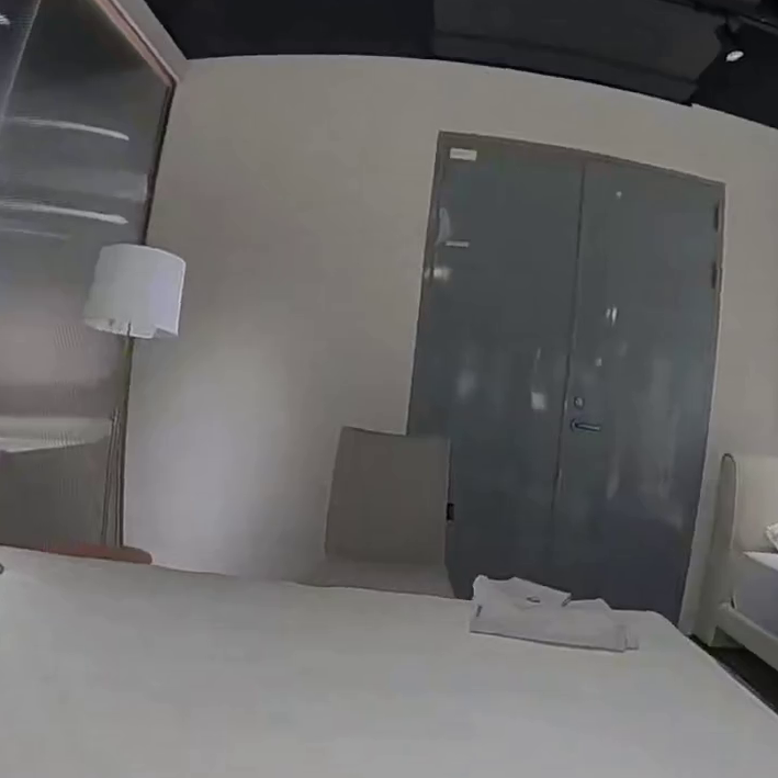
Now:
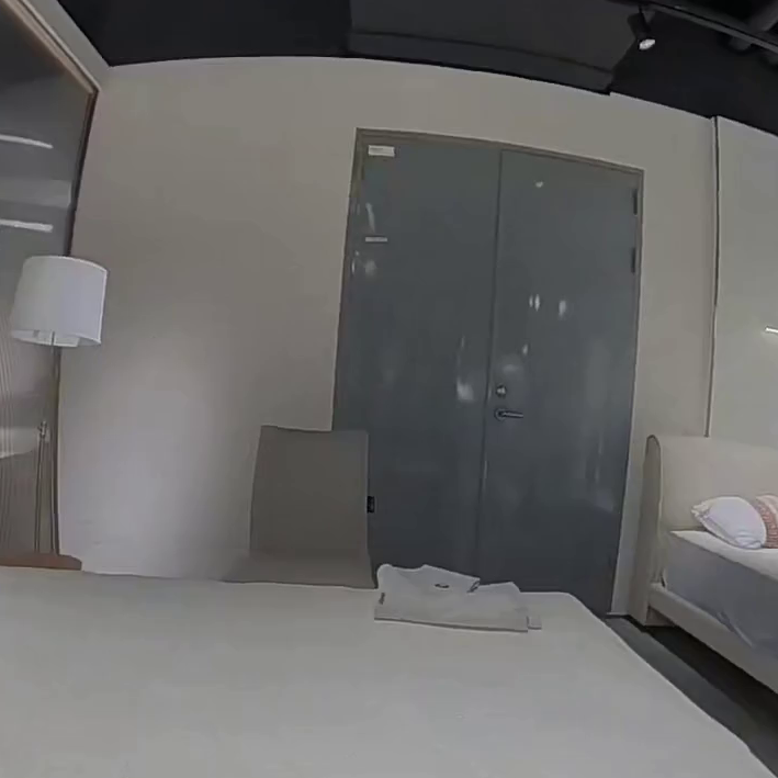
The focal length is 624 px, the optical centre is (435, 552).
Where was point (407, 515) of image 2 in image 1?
[483, 524]
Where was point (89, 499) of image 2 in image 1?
[157, 493]
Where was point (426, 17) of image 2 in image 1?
[510, 21]
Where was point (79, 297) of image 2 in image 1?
[157, 288]
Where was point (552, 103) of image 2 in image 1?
[634, 113]
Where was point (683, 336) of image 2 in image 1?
[761, 354]
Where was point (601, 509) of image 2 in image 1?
[673, 526]
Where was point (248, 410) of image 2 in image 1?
[325, 411]
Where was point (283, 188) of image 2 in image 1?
[364, 188]
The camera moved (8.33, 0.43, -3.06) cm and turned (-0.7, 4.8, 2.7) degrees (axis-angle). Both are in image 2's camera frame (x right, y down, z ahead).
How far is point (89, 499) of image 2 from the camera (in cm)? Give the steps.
Match in image 1: (157, 493)
Lens distortion: too large to triangulate
Depth by eye ≈ 269.1 cm
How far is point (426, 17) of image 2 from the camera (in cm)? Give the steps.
Match in image 1: (510, 21)
Lens distortion: too large to triangulate
Depth by eye ≈ 215.4 cm
